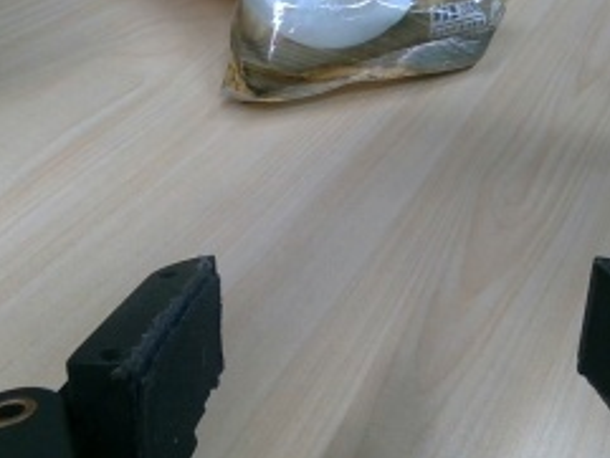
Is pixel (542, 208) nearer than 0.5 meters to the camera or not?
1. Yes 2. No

1.

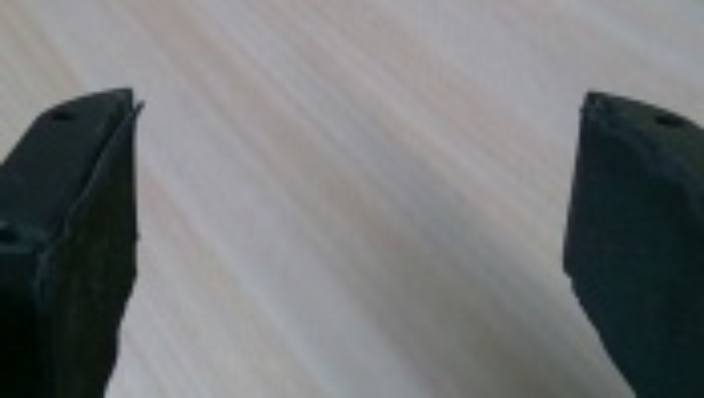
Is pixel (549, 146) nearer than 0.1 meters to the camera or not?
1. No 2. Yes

1.

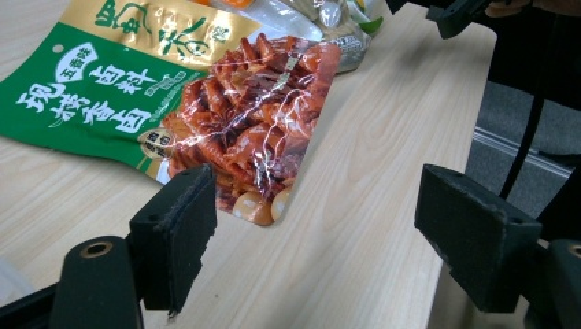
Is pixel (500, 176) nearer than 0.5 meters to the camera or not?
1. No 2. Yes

1.

